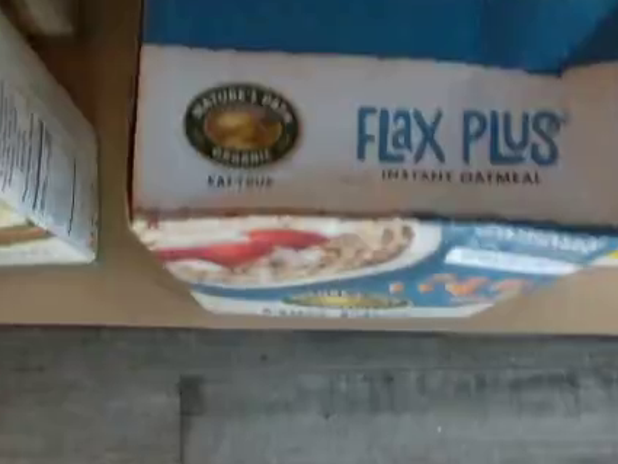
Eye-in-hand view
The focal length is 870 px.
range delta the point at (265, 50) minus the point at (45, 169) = -9.3 cm
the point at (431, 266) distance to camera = 27.1 cm
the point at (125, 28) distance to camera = 43.0 cm
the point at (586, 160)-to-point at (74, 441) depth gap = 26.0 cm
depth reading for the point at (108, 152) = 41.9 cm
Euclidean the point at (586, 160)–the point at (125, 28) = 27.4 cm
